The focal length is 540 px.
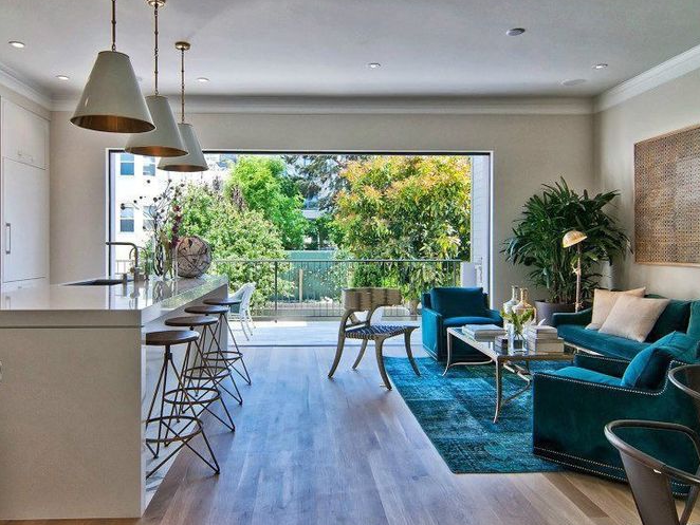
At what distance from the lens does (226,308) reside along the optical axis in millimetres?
4345

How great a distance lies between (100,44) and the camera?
4.43 metres

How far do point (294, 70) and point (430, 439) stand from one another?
3.56 metres

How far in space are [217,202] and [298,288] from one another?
2.81 meters

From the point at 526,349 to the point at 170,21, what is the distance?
3.49 metres

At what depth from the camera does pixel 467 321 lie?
5363 millimetres

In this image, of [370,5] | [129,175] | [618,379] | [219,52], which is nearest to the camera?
[618,379]

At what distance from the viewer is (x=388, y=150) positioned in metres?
6.26

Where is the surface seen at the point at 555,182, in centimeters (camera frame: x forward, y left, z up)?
(640, -240, 94)

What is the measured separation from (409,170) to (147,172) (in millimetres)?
4799

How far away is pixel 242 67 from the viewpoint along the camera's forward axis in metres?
5.01

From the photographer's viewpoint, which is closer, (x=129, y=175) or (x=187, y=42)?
(x=187, y=42)

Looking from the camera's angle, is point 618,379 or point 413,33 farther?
point 413,33

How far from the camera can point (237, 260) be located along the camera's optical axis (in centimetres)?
803

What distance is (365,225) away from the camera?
10.4 meters

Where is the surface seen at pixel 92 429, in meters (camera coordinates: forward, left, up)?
(2.34, 1.13, -0.73)

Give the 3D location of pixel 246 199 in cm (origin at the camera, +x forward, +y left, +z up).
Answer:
(1091, 209, 128)

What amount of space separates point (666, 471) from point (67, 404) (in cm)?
225

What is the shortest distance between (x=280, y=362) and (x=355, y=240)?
5.22m

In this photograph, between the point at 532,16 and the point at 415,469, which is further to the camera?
the point at 532,16

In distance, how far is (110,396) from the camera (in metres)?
2.35

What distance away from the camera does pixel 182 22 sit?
13.1 feet

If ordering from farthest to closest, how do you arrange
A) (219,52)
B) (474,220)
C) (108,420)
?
1. (474,220)
2. (219,52)
3. (108,420)
